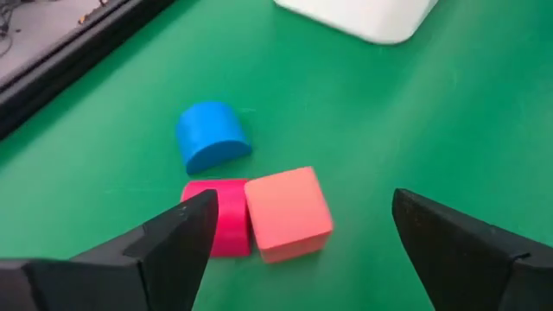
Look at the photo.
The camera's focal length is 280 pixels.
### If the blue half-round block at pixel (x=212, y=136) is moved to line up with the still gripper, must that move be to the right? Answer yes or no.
Yes.

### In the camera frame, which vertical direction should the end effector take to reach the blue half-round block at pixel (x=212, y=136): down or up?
Up.

